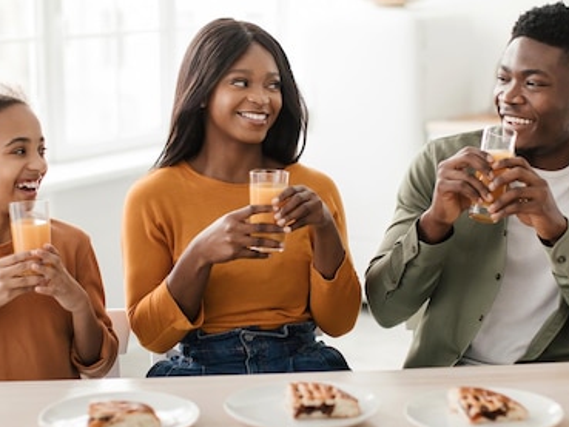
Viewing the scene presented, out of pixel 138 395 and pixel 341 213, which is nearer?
pixel 138 395

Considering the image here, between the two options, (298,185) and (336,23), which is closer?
(298,185)

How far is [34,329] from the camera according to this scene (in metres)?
2.40

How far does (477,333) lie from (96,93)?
2790mm

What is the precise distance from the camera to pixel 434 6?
5.90 meters

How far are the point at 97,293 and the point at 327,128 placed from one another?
10.3 feet

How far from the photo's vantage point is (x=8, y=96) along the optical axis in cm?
255

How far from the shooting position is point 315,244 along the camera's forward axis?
2.45m

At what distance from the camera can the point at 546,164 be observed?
2629mm

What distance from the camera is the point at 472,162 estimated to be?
7.46 ft

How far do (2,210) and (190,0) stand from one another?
3199 mm

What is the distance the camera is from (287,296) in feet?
8.51

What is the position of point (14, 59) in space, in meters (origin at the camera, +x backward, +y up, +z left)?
(-4.58, 0.55, 0.95)

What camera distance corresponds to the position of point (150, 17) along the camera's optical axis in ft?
17.3

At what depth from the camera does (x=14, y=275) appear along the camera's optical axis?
2.15 meters

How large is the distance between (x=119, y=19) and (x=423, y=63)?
4.16ft

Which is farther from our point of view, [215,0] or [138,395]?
[215,0]

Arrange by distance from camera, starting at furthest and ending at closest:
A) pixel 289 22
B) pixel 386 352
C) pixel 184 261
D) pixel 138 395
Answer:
pixel 289 22 → pixel 386 352 → pixel 184 261 → pixel 138 395

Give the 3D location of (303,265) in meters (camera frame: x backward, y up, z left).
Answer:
(-2.60, -0.10, -0.04)

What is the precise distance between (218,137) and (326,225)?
1.34ft

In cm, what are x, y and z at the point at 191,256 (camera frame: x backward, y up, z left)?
(-235, -8, 17)

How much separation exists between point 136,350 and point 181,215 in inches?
85.4

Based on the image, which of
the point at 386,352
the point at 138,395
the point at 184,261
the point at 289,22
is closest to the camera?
the point at 138,395
